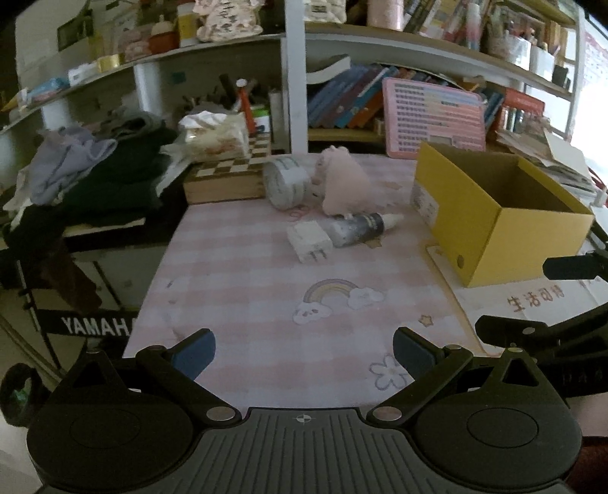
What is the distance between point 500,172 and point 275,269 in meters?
0.457

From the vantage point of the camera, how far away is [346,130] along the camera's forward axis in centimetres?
69.8

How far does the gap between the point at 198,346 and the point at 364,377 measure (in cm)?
17.6

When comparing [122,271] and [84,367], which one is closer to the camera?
[84,367]

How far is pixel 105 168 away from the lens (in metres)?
0.431

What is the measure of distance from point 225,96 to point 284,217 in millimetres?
557

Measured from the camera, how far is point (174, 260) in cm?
36.5

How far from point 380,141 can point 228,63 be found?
1.805ft

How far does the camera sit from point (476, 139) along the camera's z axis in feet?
2.104

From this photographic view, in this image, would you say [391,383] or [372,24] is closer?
[391,383]

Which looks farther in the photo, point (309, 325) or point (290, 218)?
point (290, 218)

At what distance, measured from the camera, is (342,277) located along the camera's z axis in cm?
33.7

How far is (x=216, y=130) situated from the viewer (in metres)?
0.478

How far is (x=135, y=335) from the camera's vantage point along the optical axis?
26.9 centimetres

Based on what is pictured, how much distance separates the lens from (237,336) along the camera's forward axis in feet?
0.903

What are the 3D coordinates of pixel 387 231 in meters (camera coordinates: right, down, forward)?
(0.122, -0.044, 0.408)

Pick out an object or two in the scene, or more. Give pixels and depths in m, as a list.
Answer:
- box [494, 213]: 0.250 m
- bottle [359, 228]: 0.369 m

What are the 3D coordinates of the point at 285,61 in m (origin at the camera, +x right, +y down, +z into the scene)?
(-0.047, -0.464, 0.539)
